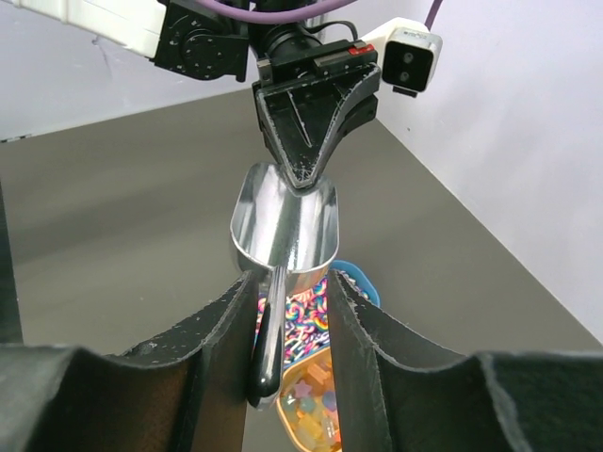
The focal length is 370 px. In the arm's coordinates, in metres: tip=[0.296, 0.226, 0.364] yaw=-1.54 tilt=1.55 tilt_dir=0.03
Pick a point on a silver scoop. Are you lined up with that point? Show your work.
Silver scoop: pixel (284, 226)
Where the gripper would land if lowered straight down: (290, 287)
Offset right in the image ≈ 0.000 m
Offset up in the image ≈ 0.062 m
Image right, in the arm's axes = (cos(yaw), sin(yaw)) = (cos(-1.54), sin(-1.54)) = (0.031, -1.000)
Image up, in the arm's axes = (-sin(yaw), cos(yaw)) = (1.000, 0.031)
Move = offset right * image right + offset up * image up = 0.000 * (0.031, -1.000) + 0.062 * (1.000, 0.031) = (0.062, 0.002) m
Target = tip + move = (0.296, 0.226) + (0.062, 0.002) = (0.358, 0.228) m
Length of the move = sqrt(0.062^2 + 0.002^2) = 0.062 m
Lined up (within 0.02 m)? 0.062 >= 0.02, so no
